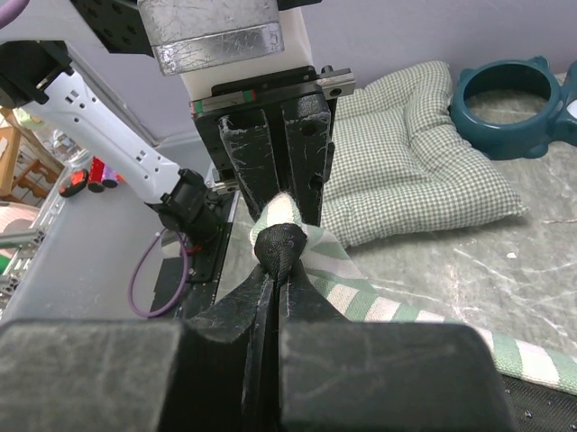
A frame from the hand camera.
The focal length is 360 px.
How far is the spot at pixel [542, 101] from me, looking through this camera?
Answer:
0.568 m.
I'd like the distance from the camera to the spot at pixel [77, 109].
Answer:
0.420 m.
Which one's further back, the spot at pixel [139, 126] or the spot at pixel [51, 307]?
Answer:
The spot at pixel [139, 126].
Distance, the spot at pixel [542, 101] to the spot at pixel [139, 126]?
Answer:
0.821 m.
